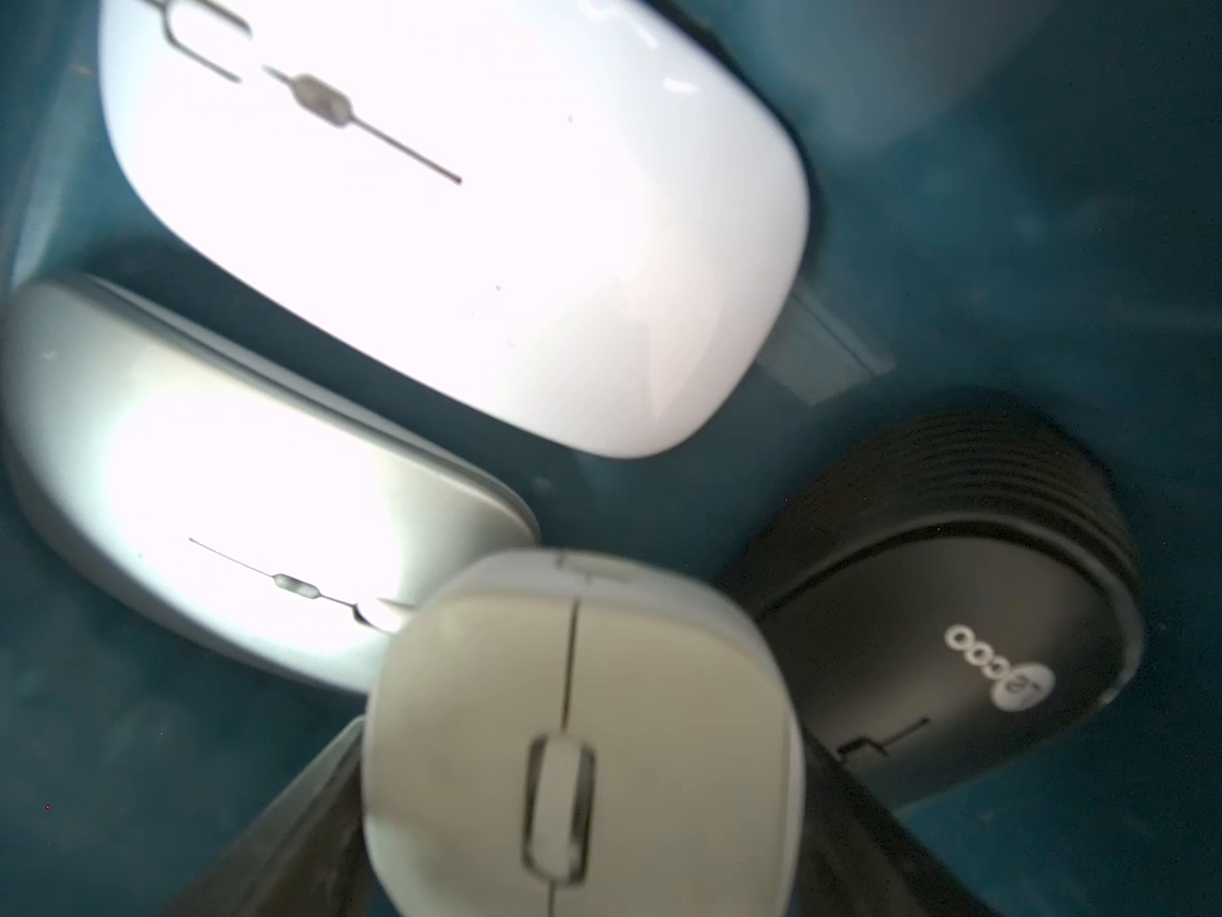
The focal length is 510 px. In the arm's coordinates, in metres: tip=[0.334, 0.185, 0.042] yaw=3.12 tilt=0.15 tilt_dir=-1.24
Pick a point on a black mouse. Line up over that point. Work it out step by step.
Black mouse: at (947, 635)
Where the gripper would land: (583, 732)
Gap right in the image ≈ 0.060 m
Gap up in the image ≈ 0.025 m
Image right, in the arm's axes = (cos(yaw), sin(yaw)) = (cos(3.12), sin(3.12)) = (-1.000, 0.022)
Image up, in the arm's axes = (-sin(yaw), cos(yaw)) = (-0.022, -1.000)
Move = gap right × image right + gap up × image up = 0.060 × (-1.000, 0.022) + 0.025 × (-0.022, -1.000) = (-0.061, -0.024) m
New position = tip + move = (0.334, 0.185) + (-0.061, -0.024) = (0.273, 0.161) m
Length of the move = √((-0.061)² + (-0.024)²) = 0.066 m
Already lined up (within 0.02 m)? 0.066 ≥ 0.02, so no
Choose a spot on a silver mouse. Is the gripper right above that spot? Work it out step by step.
Silver mouse: at (193, 476)
Where the gripper would land: (583, 732)
Gap right in the image ≈ -0.068 m
Gap up in the image ≈ 0.047 m
Image right, in the arm's axes = (cos(yaw), sin(yaw)) = (cos(3.12), sin(3.12)) = (-1.000, 0.022)
Image up, in the arm's axes = (-sin(yaw), cos(yaw)) = (-0.022, -1.000)
Move = gap right × image right + gap up × image up = -0.068 × (-1.000, 0.022) + 0.047 × (-0.022, -1.000) = (0.067, -0.048) m
New position = tip + move = (0.334, 0.185) + (0.067, -0.048) = (0.401, 0.137) m
Length of the move = √(0.067² + (-0.048)²) = 0.082 m
Lined up (within 0.02 m)? 0.082 ≥ 0.02, so no
